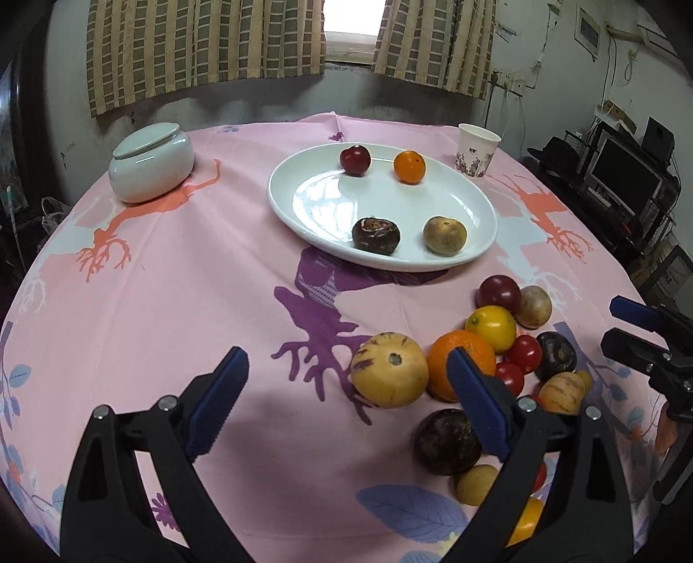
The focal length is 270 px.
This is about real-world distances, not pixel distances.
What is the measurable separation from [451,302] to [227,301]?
182mm

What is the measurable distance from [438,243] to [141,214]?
13.72 inches

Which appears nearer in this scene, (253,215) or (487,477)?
(487,477)

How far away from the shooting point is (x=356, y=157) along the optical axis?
12.58 inches

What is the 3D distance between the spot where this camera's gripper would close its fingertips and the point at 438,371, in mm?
61

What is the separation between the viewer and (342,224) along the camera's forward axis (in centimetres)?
26.5

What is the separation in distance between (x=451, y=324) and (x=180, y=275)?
0.761 ft

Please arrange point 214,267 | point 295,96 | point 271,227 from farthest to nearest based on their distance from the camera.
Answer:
point 295,96 > point 271,227 > point 214,267

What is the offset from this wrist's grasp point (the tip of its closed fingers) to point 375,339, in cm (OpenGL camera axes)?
(1.7, -0.3, -2.1)

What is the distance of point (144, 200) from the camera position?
275 millimetres

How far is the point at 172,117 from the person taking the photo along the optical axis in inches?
28.04

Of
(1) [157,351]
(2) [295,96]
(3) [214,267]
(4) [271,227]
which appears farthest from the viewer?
(2) [295,96]

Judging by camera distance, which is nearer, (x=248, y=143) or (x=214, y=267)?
(x=214, y=267)

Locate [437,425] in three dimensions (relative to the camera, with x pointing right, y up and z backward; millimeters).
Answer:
(51, -84, -126)

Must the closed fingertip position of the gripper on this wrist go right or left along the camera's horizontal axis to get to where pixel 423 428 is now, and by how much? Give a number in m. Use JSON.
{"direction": "right", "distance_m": 0.044}

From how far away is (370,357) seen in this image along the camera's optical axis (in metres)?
0.142

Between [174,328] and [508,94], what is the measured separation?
1410 millimetres

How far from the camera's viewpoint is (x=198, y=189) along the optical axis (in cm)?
29.5

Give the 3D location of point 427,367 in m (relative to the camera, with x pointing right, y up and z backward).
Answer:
(0.048, -0.055, -0.146)

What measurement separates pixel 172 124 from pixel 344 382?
0.399m

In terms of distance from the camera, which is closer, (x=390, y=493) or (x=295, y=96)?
(x=390, y=493)

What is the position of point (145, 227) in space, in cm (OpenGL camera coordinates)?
(-23.2, 5.5, -24.0)

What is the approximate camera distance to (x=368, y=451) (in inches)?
5.12

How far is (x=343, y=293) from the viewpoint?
0.208 m

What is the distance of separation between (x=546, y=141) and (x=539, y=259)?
133.1 cm

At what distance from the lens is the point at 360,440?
5.29 inches

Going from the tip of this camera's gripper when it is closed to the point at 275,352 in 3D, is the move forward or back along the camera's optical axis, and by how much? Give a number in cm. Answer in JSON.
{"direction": "forward", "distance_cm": 3.8}
